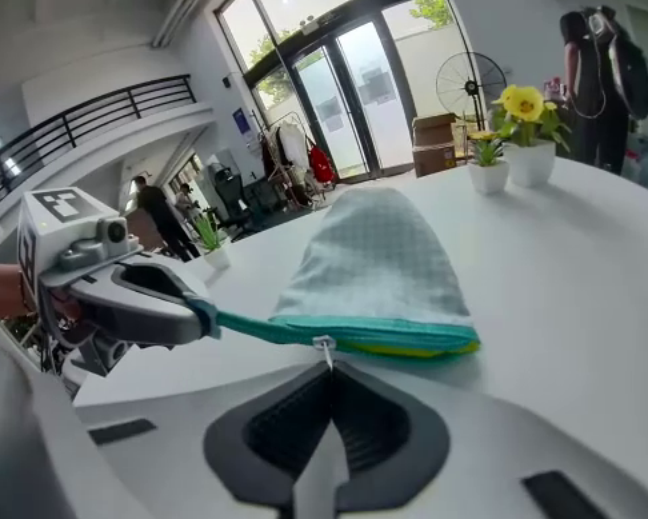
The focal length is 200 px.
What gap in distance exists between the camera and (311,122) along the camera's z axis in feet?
9.88

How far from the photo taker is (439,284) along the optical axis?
0.476 ft

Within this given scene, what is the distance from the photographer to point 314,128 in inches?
120.87

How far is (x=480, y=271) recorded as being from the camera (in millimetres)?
160

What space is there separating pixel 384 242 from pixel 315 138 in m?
3.65

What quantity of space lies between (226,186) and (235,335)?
2.96 m

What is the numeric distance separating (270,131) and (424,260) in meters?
3.76

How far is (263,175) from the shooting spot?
3.88 m

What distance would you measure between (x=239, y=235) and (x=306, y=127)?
219.6 centimetres

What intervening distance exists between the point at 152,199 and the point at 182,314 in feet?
10.72

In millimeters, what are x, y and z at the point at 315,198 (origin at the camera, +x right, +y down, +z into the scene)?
(-156, -1075, 3432)

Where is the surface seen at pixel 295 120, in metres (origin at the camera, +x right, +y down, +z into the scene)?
(-0.505, -2.371, 3.033)

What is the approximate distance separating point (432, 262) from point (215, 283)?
15.34 inches

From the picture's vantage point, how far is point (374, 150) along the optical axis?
2.94 meters

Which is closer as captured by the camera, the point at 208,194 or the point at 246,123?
the point at 246,123

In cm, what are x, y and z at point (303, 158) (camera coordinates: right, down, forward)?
(-34.0, -163.2, 303.4)

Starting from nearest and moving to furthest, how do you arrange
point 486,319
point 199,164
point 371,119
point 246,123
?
point 486,319
point 371,119
point 246,123
point 199,164

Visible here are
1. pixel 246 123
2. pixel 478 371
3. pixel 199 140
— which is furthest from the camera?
pixel 199 140

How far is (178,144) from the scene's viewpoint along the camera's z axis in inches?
163.05

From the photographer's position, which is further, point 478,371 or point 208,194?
point 208,194

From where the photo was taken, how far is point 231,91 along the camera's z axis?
2.92 m

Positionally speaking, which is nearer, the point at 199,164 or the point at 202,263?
the point at 202,263

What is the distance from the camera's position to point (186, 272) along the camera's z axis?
0.504 ft
